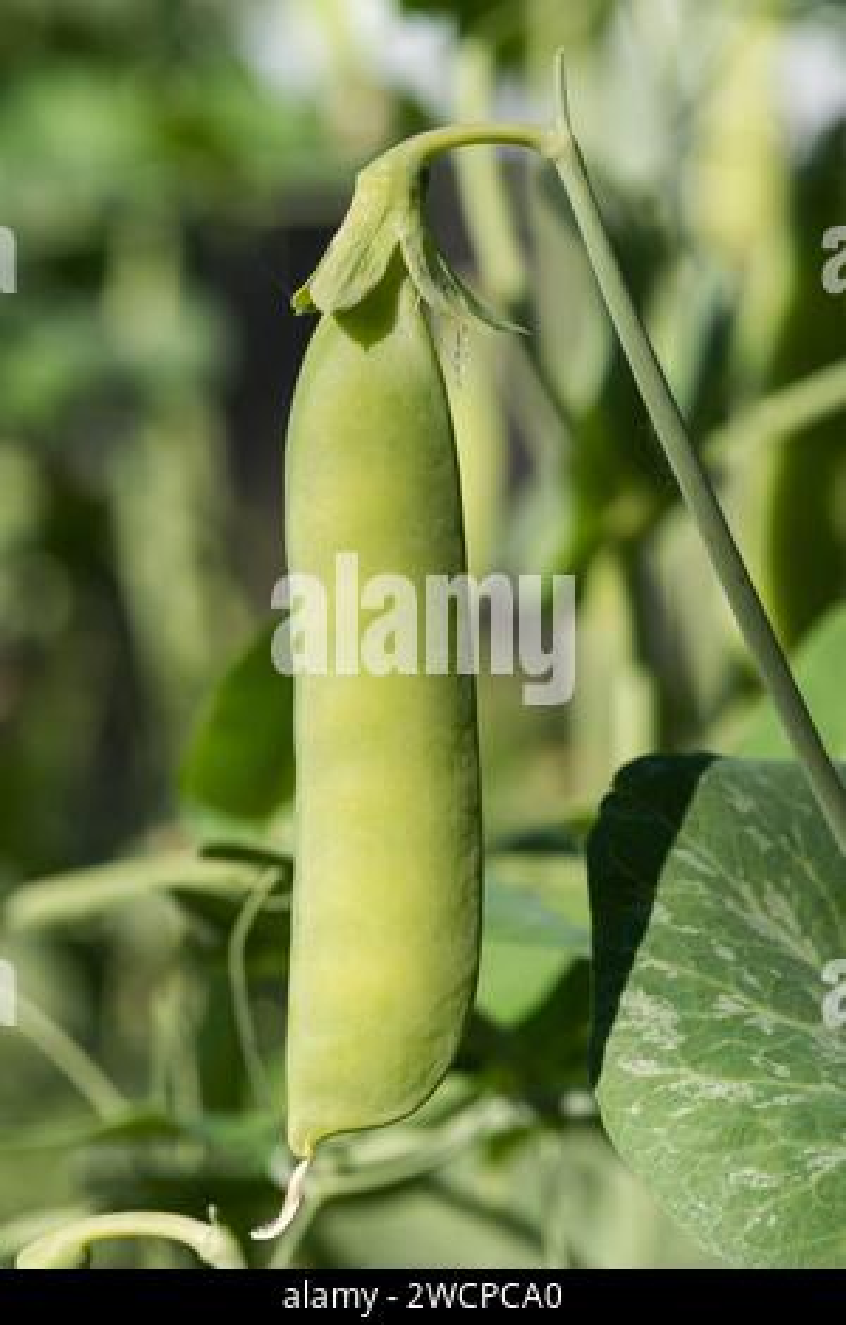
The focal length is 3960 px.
1. How broad is the green pea pod at (x=379, y=740)?
(A) 1.3 cm
(B) 2.9 cm
A
2. Roughly how long would you say the green pea pod at (x=379, y=740) is?
(A) 11.8 cm
(B) 6.8 cm
B
3. What is the depth value of the pea plant leaf at (x=243, y=745)?
(A) 10.2 cm
(B) 42.7 cm
(C) 20.9 cm
B
